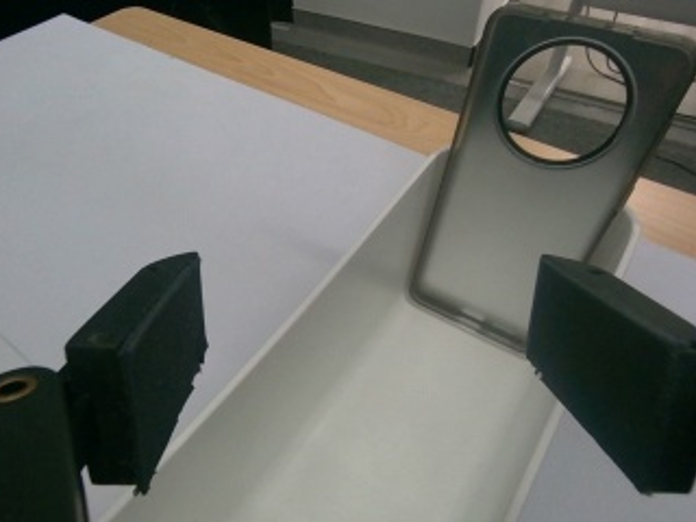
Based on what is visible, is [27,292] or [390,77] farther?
[390,77]

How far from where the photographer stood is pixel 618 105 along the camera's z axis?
5.201 ft

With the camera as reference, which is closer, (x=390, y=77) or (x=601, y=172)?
(x=601, y=172)

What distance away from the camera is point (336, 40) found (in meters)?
1.877

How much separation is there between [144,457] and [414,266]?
8.86 inches

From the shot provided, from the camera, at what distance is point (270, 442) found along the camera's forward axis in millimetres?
215

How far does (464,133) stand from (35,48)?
523mm

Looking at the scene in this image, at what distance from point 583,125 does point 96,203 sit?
153.8cm

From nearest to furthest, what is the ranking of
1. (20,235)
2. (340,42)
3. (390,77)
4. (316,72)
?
(20,235) < (316,72) < (390,77) < (340,42)

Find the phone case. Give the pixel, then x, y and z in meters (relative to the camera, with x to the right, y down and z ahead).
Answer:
[536,218], at (0.092, -0.021, 0.237)

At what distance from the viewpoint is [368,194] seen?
362 millimetres

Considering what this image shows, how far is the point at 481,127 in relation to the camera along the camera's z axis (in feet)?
0.745

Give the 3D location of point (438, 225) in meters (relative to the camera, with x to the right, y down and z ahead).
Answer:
(0.049, -0.020, 0.265)

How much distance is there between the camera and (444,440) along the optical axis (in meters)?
0.242

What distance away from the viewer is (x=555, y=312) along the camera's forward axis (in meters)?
0.093

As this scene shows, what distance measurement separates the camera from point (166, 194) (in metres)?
0.360

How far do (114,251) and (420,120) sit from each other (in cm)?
30.1

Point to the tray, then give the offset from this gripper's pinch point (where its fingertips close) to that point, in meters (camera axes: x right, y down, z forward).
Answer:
[375,436], offset (0.011, 0.083, 0.129)

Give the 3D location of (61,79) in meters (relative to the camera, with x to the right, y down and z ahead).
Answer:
(-0.296, -0.188, 0.470)
